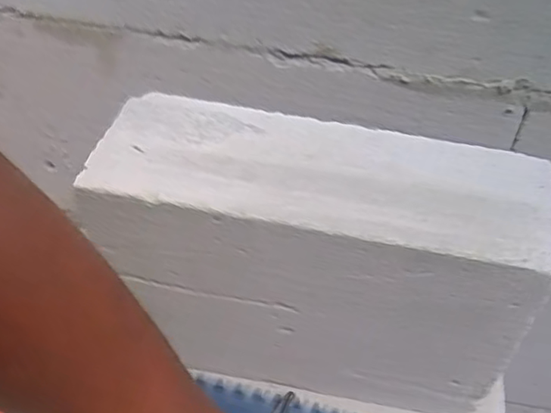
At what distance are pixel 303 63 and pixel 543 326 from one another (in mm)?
338

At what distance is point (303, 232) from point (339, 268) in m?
0.036

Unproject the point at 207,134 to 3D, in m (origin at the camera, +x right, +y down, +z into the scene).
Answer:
(-0.043, -0.046, 0.395)

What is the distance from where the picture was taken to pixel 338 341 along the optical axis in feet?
1.357

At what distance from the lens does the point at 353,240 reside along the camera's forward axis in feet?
1.107

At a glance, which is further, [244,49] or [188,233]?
[244,49]

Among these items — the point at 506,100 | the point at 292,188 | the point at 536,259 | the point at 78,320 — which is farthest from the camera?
the point at 506,100

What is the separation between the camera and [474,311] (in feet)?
1.170

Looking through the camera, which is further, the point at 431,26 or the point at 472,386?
the point at 472,386

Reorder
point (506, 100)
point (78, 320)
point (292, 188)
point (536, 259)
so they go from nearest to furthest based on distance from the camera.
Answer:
1. point (78, 320)
2. point (536, 259)
3. point (292, 188)
4. point (506, 100)

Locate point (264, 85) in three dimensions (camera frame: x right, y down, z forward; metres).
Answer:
(-0.007, -0.088, 0.445)

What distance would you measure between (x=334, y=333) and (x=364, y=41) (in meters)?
0.197

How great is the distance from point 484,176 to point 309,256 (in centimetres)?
11.8

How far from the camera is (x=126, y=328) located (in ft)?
0.895

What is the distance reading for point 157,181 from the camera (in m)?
0.361

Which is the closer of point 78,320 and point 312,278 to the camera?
point 78,320

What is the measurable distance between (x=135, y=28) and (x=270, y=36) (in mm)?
98

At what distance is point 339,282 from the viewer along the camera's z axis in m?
0.368

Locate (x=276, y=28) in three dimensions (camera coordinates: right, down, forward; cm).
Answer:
(0.1, -11.8, 41.0)

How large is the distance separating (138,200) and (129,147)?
43 mm

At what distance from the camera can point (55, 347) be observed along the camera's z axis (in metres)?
0.247

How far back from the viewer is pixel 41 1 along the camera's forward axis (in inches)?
17.37

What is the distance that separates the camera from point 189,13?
0.420 meters
